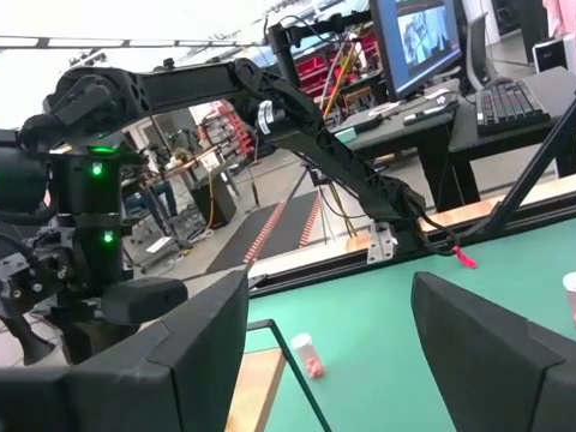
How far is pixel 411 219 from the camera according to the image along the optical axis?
2.307ft

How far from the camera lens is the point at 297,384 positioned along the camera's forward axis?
54.7 cm

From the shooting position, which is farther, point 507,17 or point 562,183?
point 507,17

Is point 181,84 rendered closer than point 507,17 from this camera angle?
Yes

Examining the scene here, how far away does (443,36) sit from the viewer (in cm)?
122.2

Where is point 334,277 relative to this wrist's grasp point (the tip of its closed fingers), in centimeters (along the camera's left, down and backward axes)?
(-7.9, 10.3, -66.0)

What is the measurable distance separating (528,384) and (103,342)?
0.334 meters

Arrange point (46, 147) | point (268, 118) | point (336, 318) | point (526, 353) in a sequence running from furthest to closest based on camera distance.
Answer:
1. point (336, 318)
2. point (268, 118)
3. point (46, 147)
4. point (526, 353)

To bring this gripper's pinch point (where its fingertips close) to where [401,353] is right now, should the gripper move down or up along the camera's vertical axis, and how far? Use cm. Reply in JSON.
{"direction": "down", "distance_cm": 16.5}

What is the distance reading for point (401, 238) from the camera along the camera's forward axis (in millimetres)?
718

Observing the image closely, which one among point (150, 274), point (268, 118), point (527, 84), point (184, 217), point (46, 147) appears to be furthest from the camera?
point (184, 217)

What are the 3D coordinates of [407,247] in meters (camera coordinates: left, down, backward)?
(-0.223, 0.059, -0.719)

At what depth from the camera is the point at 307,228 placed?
3.442 m

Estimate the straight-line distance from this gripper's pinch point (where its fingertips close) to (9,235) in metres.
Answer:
0.293

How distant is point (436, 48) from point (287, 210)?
3.103 meters

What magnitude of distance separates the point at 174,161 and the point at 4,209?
488.0 centimetres

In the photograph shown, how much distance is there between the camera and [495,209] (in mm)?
653

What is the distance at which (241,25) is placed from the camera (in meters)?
4.542

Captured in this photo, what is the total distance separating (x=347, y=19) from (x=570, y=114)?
2.464 feet

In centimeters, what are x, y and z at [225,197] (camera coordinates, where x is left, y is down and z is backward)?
(77.3, -22.7, -481.1)

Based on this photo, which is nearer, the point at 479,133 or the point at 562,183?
the point at 562,183

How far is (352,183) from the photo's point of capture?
613 mm

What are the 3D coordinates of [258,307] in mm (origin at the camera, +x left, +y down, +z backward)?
(59, 186, -789)

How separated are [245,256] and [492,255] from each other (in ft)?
9.718

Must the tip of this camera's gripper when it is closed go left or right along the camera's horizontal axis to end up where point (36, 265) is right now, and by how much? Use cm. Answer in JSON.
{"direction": "left", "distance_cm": 19.9}

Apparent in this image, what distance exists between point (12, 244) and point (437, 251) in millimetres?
617

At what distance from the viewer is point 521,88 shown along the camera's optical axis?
3.720ft
